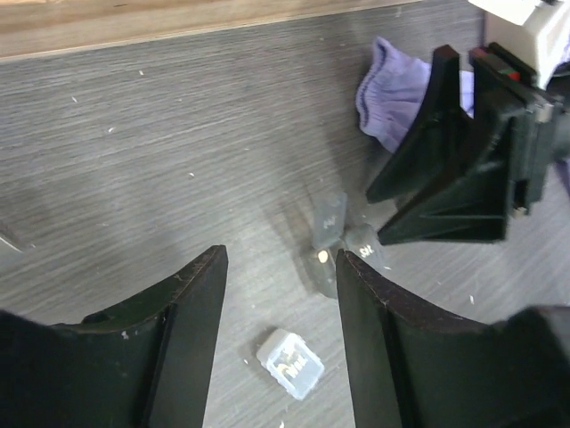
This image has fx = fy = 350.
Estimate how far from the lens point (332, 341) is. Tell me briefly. Estimated at 10.7 in.
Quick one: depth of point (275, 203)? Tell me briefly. Maybe 10.1 in.
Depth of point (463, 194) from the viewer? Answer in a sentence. Its depth is about 8.6 in.
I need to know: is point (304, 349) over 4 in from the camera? Yes
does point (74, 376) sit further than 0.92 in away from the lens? Yes
